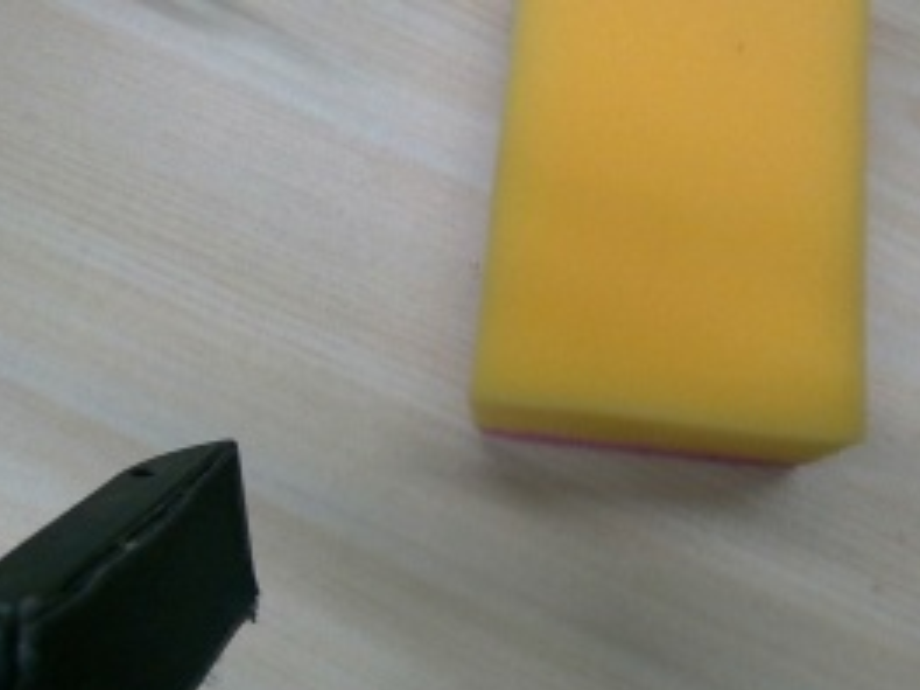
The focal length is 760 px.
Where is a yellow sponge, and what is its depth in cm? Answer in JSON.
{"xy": [673, 341], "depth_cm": 13.0}
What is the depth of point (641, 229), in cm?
13.4
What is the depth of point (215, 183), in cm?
16.7
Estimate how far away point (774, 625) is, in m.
0.15
